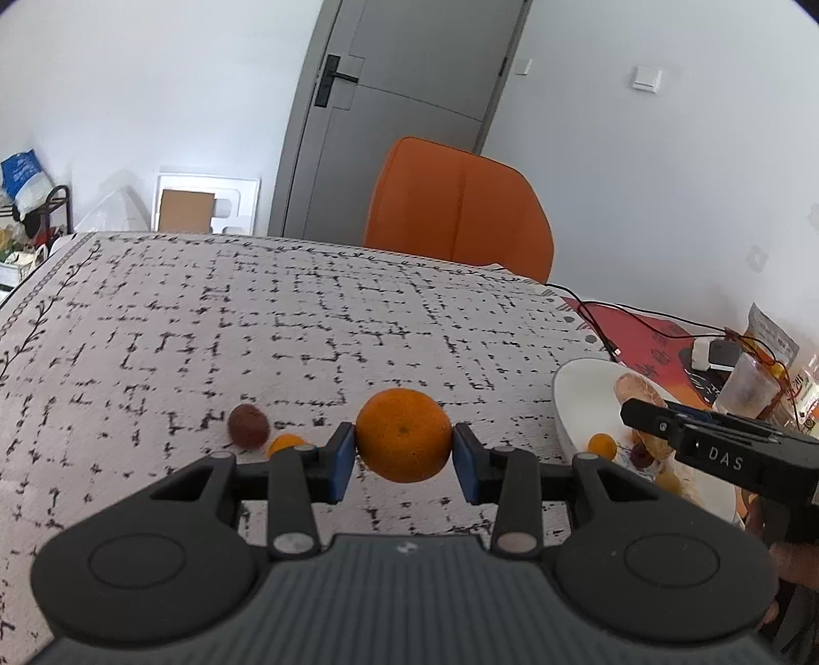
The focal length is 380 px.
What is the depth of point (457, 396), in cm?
29.1
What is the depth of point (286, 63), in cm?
116.4
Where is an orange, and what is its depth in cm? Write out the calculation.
Pixel: (402, 428)
Edge pixels: (403, 388), (403, 482)
Size in the image = 482 - 388 = 94 px
Physical size ≈ 3.7 cm
Depth = focal length * physical size / size in the image = 380 * 3.7 / 94 = 15.0 cm
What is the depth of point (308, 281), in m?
0.370
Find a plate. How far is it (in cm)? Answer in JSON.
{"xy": [587, 407], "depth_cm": 30.2}
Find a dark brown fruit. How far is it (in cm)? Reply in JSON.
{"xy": [249, 428], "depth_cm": 19.0}
